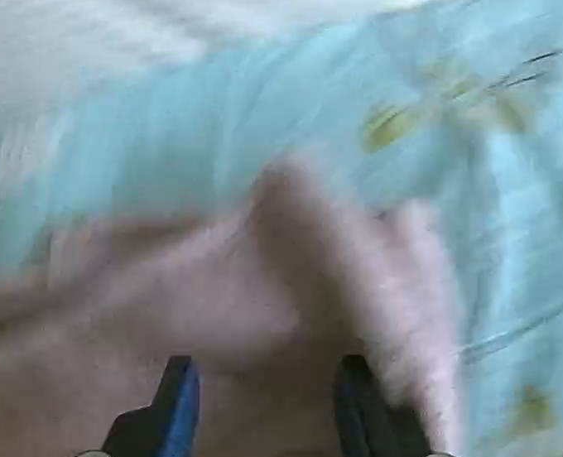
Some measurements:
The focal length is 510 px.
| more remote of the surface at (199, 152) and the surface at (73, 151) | surface at (73, 151) |
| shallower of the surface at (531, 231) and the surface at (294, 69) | surface at (531, 231) |
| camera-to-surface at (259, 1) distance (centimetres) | 25.8 |
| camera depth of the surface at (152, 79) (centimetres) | 29.7 |
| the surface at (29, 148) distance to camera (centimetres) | 31.1 |
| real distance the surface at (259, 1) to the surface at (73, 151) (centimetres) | 14.4 |
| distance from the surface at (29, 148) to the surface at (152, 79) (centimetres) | 9.9 |
